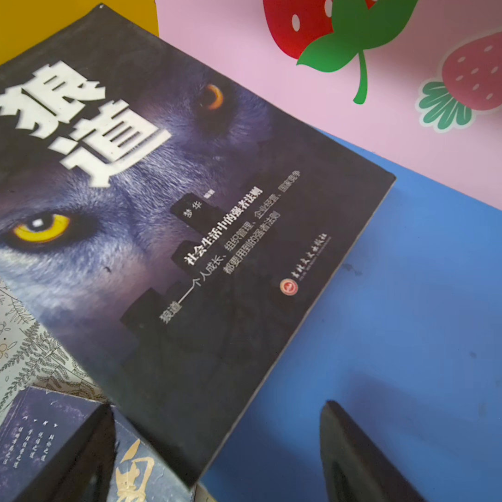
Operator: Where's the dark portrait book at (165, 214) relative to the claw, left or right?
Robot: left
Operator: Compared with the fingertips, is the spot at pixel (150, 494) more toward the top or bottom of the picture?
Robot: bottom
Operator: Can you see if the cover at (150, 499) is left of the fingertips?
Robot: yes
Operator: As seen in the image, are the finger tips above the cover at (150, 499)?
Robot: yes
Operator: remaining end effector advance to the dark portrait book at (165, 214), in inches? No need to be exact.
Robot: about 2 in
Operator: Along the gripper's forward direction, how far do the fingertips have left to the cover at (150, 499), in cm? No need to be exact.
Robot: about 4 cm
